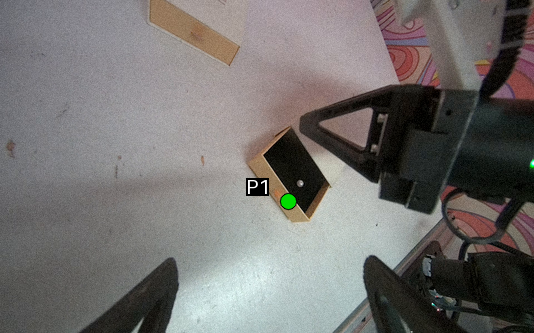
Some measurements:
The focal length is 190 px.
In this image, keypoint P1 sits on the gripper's right.
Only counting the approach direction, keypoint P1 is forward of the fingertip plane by 4 inches.
